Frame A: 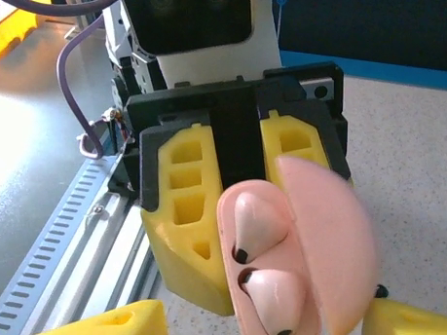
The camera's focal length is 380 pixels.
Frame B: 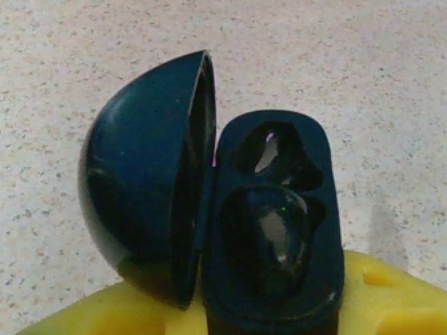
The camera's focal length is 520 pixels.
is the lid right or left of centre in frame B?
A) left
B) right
A
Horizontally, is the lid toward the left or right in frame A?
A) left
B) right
B
